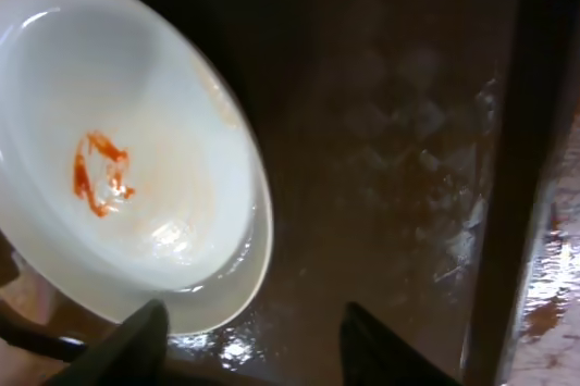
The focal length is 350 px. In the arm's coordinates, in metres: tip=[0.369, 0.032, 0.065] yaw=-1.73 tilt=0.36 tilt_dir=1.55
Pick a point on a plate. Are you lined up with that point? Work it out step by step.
Plate: pixel (103, 137)
Where the gripper would land: (310, 199)
Gap right in the image ~ -0.106 m
Gap up in the image ~ 0.016 m
Image right, in the arm's axes = (cos(yaw), sin(yaw)) = (cos(-1.73), sin(-1.73)) = (-0.159, -0.987)
Image up, in the arm's axes = (-sin(yaw), cos(yaw)) = (0.987, -0.159)
Move = gap right * image right + gap up * image up = -0.106 * (-0.159, -0.987) + 0.016 * (0.987, -0.159) = (0.033, 0.102) m
Target = tip + move = (0.369, 0.032) + (0.033, 0.102) = (0.402, 0.134) m
Length of the move = sqrt(0.033**2 + 0.102**2) = 0.107 m
Lined up (within 0.02 m)? 0.107 >= 0.02, so no
